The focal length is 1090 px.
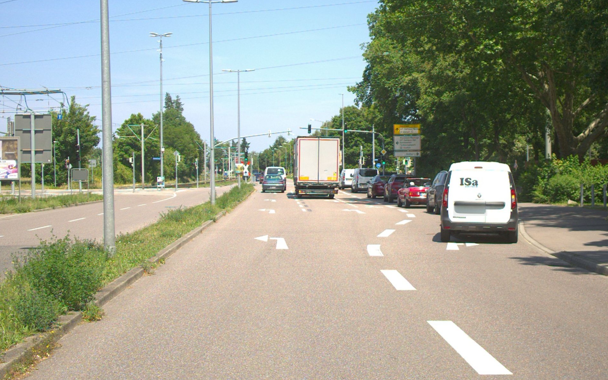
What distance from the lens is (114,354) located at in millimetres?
9323

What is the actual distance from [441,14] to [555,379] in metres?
44.2

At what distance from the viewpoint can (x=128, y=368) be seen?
28.3 feet

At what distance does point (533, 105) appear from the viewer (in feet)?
194

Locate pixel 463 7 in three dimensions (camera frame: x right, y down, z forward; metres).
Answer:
(7.26, -8.27, 49.93)

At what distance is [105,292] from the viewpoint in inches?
504

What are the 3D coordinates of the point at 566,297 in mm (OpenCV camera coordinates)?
(3372, 1371, 14064)

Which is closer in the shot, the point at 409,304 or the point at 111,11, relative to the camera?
the point at 409,304

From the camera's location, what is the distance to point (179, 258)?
1969cm

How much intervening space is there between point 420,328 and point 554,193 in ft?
133

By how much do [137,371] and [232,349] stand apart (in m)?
1.26

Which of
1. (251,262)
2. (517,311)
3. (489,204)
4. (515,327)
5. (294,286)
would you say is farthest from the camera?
(489,204)

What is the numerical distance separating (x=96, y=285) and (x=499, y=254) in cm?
1163

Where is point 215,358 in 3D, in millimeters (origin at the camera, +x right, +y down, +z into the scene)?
(-733, 1380, 9033)

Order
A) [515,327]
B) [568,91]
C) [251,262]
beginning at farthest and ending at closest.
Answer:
[568,91]
[251,262]
[515,327]

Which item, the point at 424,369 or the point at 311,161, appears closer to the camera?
the point at 424,369

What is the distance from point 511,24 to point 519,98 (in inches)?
288

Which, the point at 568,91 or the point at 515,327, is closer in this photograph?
the point at 515,327

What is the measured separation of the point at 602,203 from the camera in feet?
143

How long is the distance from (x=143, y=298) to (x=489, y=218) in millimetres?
12023

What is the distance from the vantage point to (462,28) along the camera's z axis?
167 feet

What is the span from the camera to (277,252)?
2126 centimetres

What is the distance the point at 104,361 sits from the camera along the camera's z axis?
29.2ft
